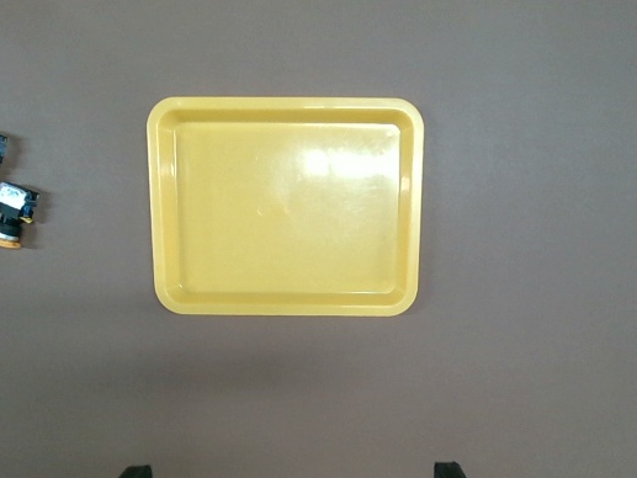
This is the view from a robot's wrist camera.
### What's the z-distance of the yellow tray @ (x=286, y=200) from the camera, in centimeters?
60.9 cm

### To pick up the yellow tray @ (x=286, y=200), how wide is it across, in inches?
13.0 in

